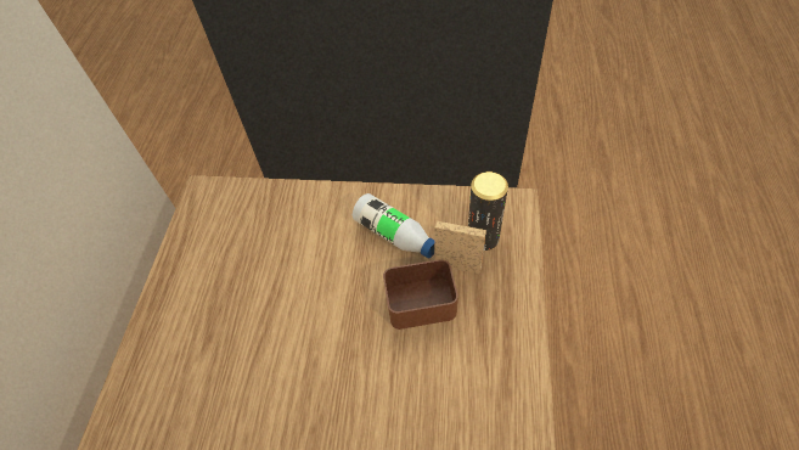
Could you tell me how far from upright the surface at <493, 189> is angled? 89°.
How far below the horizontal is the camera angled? 52°.
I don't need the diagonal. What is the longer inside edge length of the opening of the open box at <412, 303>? 3.8 in.
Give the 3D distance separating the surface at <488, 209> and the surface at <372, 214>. 7.5 in.
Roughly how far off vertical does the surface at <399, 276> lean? 0°.
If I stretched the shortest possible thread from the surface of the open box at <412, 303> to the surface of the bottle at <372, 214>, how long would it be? 1.0 in.
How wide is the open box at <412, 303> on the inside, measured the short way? 2.9 in.
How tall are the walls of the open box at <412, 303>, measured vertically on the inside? 1.9 in.
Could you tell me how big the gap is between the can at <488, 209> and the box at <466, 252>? 1.2 in.
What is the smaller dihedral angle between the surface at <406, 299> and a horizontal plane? 0°.
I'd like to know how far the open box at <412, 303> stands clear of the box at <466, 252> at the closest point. 0.8 in.
